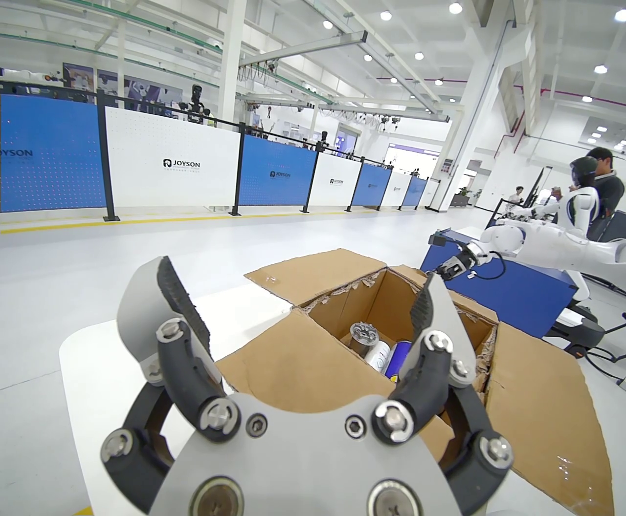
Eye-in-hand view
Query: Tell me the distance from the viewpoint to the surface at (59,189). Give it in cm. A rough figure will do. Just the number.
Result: 194
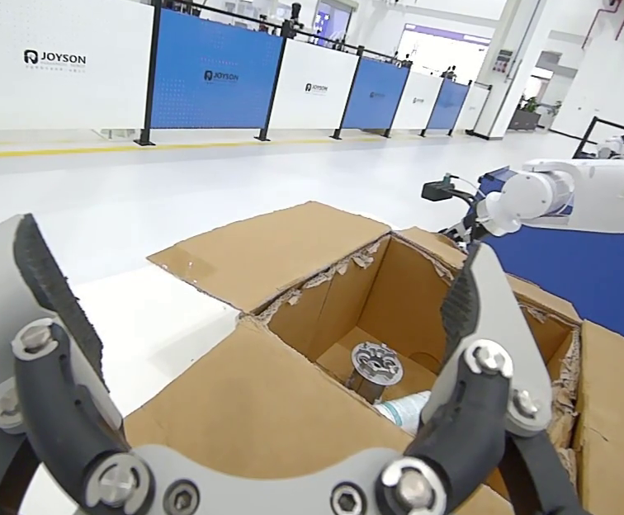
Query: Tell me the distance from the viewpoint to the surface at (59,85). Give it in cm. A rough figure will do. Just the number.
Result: 236
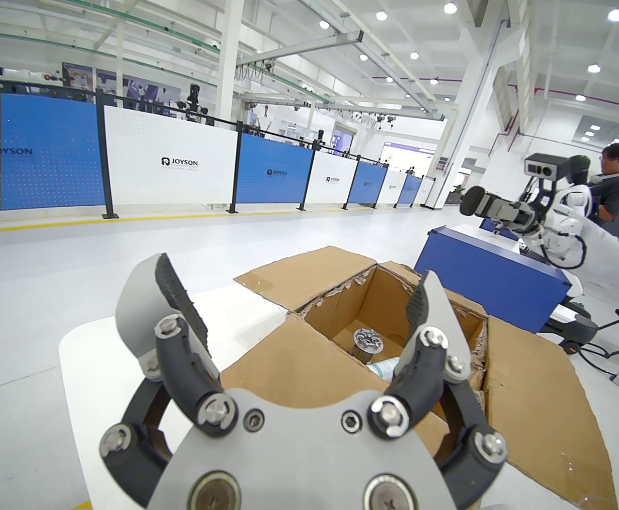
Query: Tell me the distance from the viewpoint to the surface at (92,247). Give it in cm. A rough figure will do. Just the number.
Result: 177
